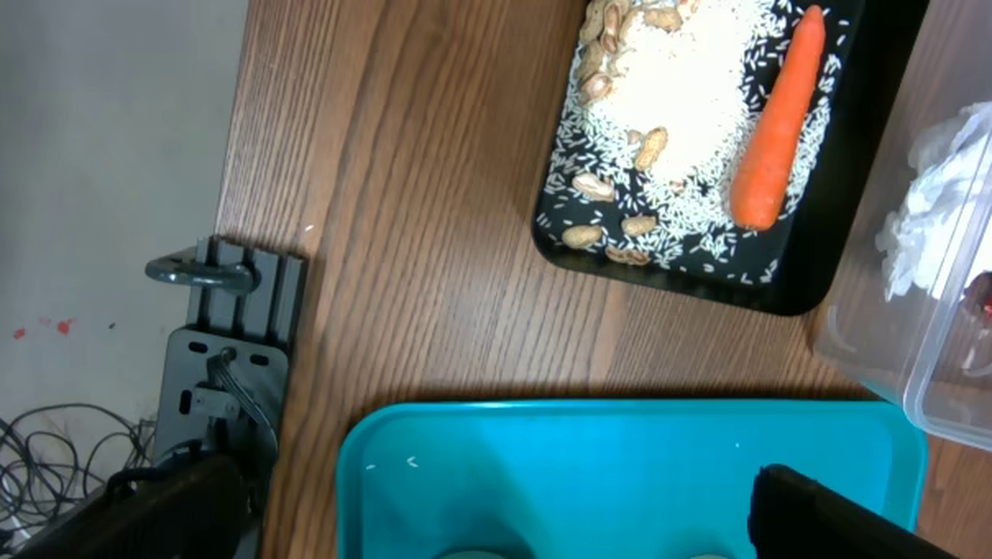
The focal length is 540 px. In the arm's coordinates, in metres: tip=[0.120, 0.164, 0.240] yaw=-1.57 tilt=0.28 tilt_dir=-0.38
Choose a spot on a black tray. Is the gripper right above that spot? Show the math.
Black tray: pixel (805, 239)
Spot straight below the gripper: (456, 273)
Error right in the image ≈ 0.221 m
Error up in the image ≈ 0.024 m
Image right, in the arm's axes = (cos(yaw), sin(yaw)) = (cos(-1.57), sin(-1.57)) = (0.001, -1.000)
Image up, in the arm's axes = (-sin(yaw), cos(yaw)) = (1.000, 0.001)
Move = error right × image right + error up × image up = 0.221 × (0.001, -1.000) + 0.024 × (1.000, 0.001) = (0.024, -0.221) m
Goal = tip + move = (0.120, 0.164) + (0.024, -0.221) = (0.144, -0.057) m
Distance to move = √(0.024² + (-0.221)²) = 0.222 m
Lined up (within 0.02 m)? 0.222 ≥ 0.02, so no
